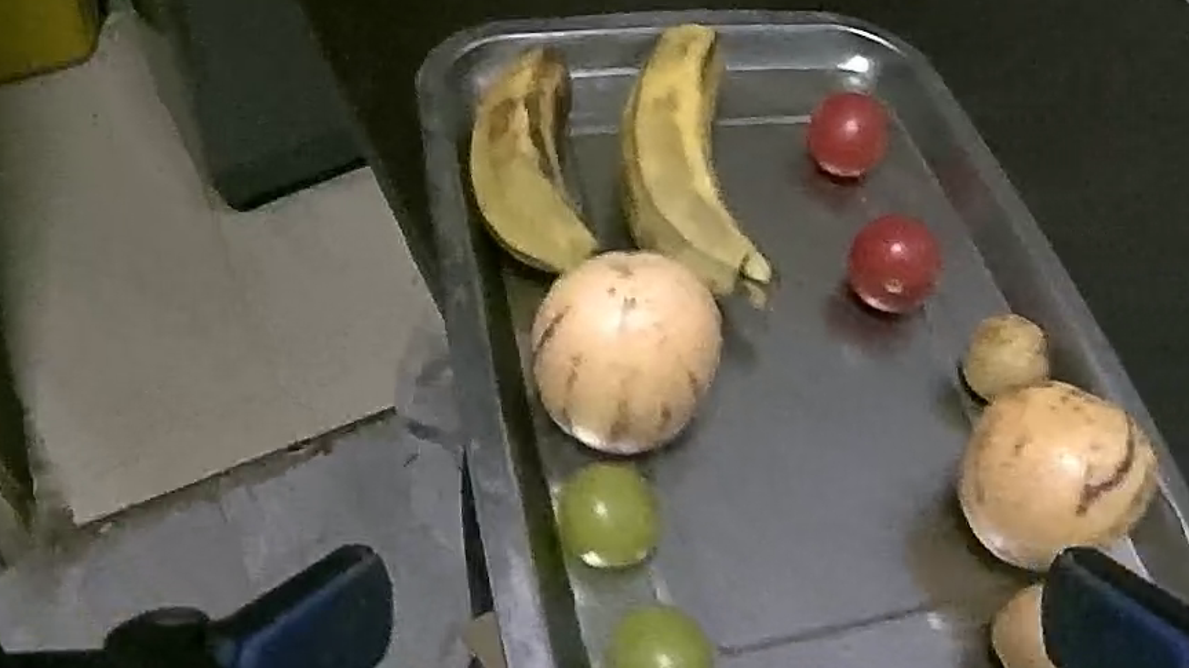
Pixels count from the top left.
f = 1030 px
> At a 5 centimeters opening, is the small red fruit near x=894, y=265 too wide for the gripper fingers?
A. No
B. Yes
A. No
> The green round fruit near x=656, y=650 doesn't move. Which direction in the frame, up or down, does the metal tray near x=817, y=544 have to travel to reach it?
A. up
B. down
B. down
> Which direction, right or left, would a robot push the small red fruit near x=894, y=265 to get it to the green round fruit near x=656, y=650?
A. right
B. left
B. left
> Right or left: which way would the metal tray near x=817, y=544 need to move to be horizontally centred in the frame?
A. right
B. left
B. left
